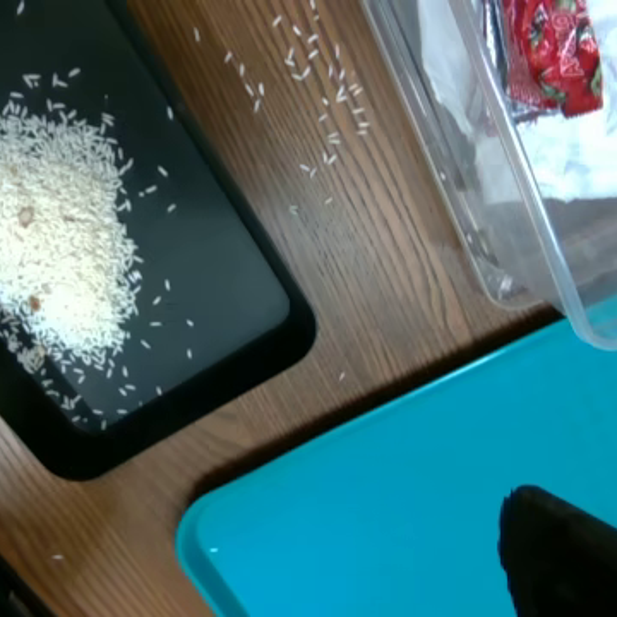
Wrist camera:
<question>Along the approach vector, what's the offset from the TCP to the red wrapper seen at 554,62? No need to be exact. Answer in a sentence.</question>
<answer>Ignoring sideways offset, the red wrapper seen at 554,62 is ahead of the fingertips along the gripper's axis by 23 cm.</answer>
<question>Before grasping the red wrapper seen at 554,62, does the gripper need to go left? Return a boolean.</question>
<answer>False</answer>
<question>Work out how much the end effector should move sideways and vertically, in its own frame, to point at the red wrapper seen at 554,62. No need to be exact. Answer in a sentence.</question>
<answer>The sideways and vertical offset from the gripper's axis to the red wrapper seen at 554,62 is 16 cm to the right and 6 cm up.</answer>
